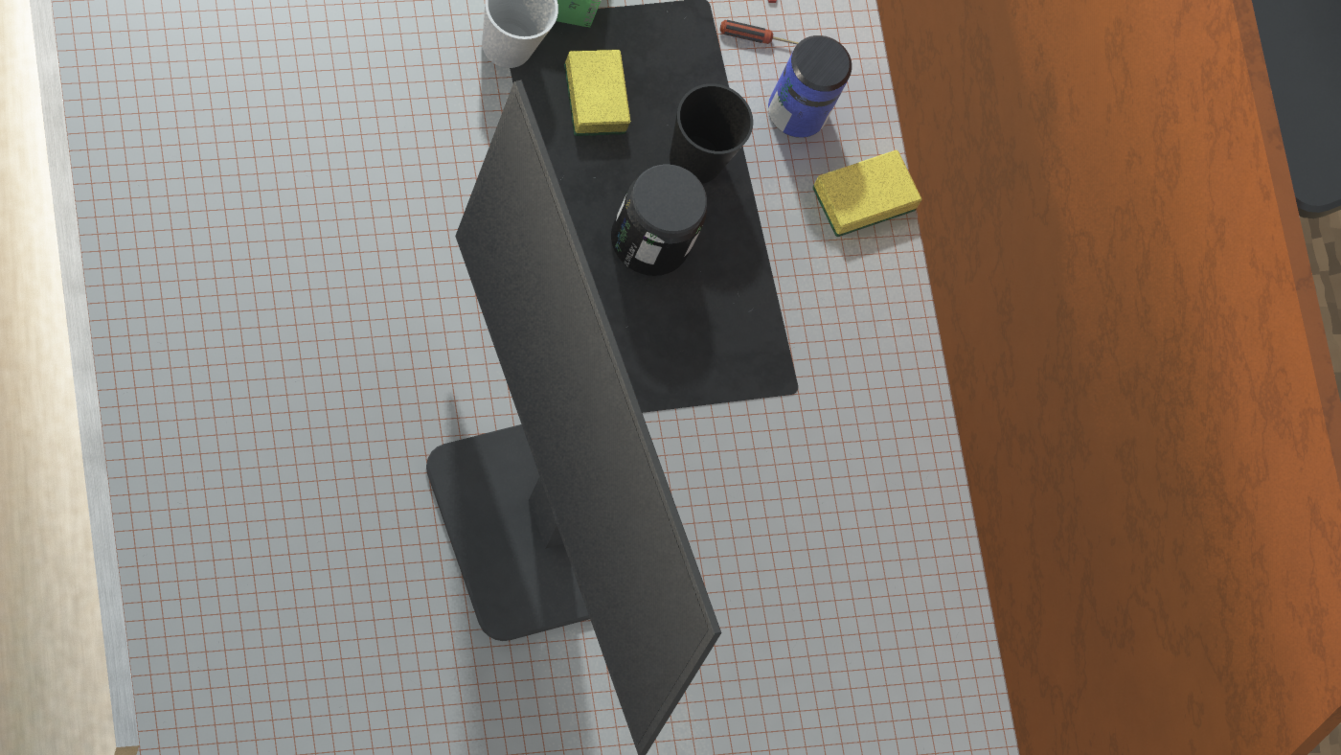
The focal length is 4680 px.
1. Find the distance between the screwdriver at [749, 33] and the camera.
5.07 m
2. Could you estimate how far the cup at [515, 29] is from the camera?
5.02 m
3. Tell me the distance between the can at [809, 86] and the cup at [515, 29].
0.33 m
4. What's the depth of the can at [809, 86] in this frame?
4.94 m
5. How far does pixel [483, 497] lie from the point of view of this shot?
4.80 m
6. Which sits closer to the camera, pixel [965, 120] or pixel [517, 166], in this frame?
pixel [517, 166]
